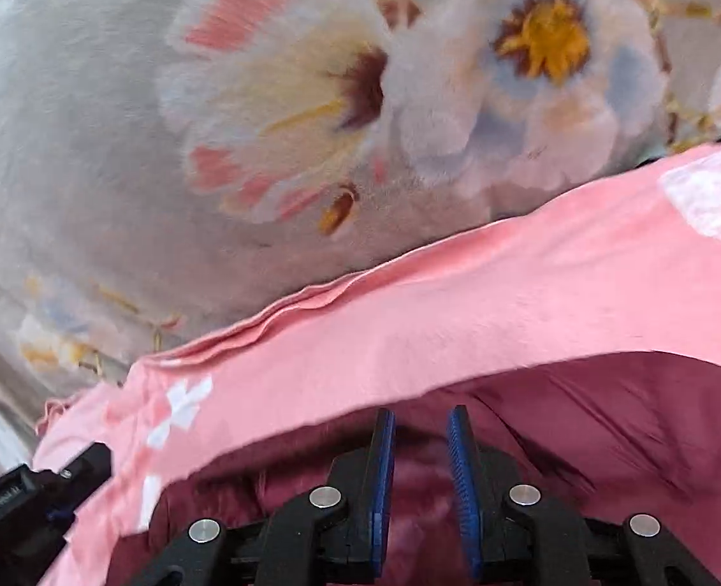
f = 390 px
The distance from the camera to the pink garment seen at [544, 303] is 23.9 cm.
Between pixel [500, 428] and pixel [672, 69], the greater distance from the camera belongs to pixel [672, 69].
Looking through the camera, pixel [360, 67] is about 21.1 cm away.
Pixel [426, 350] lies at roughly 26.8 cm from the camera.
The direct distance between pixel [454, 332] and the pink garment seen at [544, 303] works out to 6.5 cm.
The actual distance between pixel [500, 428] and pixel [688, 223] is close to 20.6 cm.
From where the picture was taken, pixel [454, 332] is about 26.5 cm away.
